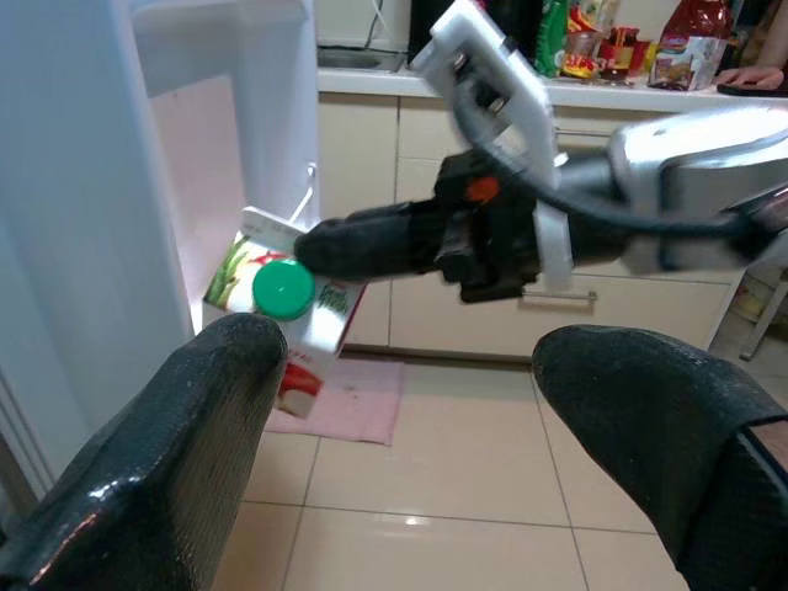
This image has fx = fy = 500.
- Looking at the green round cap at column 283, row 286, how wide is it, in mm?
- 26 millimeters
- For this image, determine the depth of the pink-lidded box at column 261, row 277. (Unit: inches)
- 8.5 inches
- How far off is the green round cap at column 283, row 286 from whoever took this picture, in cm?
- 21.8 centimeters
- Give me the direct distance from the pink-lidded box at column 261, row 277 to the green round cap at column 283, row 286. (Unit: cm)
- 1.0 centimeters
